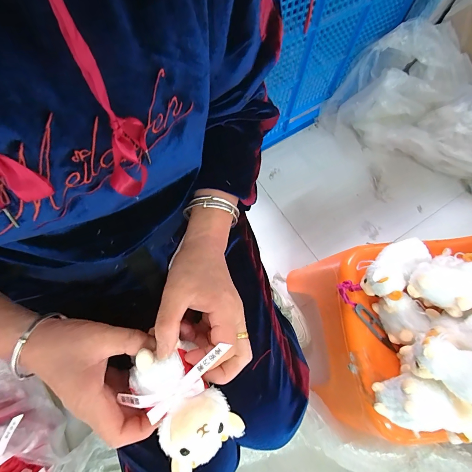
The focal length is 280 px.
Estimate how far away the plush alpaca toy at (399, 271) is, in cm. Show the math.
Edges: (419, 239), (368, 295)
Physical span ≈ 12.8 cm
Span in pixels = √((419 - 368)² + (295 - 239)²) = 76 px
Distance from the camera = focal length · physical span / span in pixels = 280 · 12.8 / 76 = 47.2 cm
